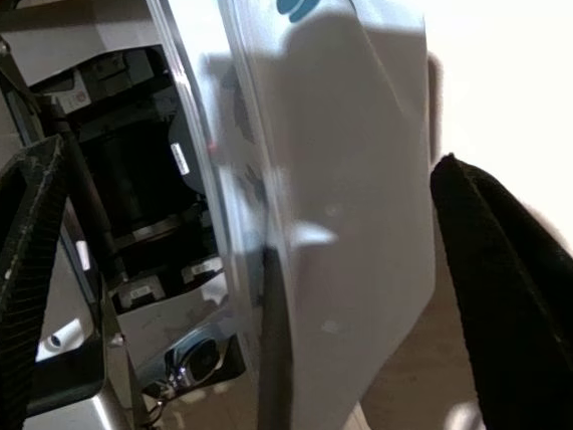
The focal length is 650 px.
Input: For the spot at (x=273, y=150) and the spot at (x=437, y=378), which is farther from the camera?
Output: The spot at (x=437, y=378)
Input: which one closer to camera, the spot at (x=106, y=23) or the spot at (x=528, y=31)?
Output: The spot at (x=528, y=31)
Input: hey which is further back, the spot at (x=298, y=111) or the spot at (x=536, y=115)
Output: The spot at (x=536, y=115)
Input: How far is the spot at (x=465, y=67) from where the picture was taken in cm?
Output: 26.9 cm
